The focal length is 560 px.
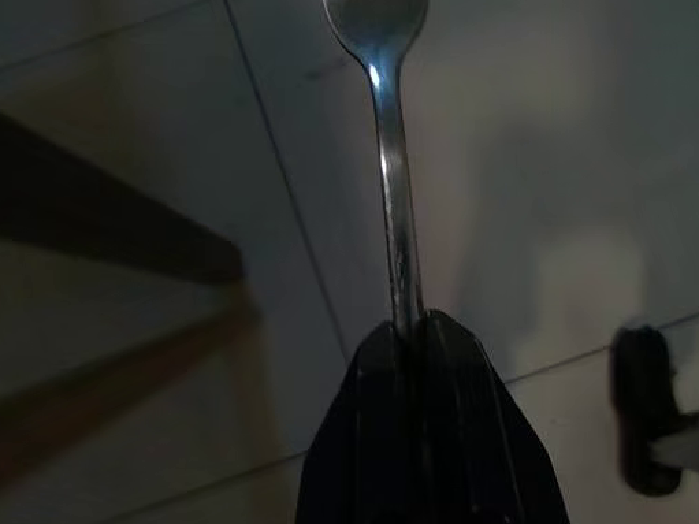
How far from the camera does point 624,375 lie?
0.657 meters

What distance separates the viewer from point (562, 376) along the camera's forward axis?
669 mm

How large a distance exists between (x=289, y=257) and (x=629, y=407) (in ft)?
1.481

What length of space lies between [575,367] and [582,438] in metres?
0.086

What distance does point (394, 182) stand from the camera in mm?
109

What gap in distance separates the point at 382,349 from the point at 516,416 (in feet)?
0.078

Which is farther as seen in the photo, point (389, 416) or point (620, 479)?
point (620, 479)

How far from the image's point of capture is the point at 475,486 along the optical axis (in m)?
0.067

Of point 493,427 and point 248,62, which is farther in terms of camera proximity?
point 248,62

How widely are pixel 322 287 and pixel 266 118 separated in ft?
0.769

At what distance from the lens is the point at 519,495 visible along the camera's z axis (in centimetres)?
6.8

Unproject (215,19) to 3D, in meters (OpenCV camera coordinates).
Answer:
(-0.182, -0.330, 0.764)

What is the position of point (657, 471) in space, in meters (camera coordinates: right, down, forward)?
(0.369, 0.251, 0.653)

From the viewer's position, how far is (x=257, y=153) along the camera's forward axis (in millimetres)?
726

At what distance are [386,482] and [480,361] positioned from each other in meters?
0.026

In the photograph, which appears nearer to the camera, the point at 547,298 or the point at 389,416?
the point at 389,416

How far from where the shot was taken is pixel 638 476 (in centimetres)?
65.5

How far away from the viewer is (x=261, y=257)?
706 mm

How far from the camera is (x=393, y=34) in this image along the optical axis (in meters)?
0.119

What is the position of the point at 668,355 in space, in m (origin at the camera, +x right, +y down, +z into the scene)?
(0.383, 0.112, 0.654)

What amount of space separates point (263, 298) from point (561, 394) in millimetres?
384
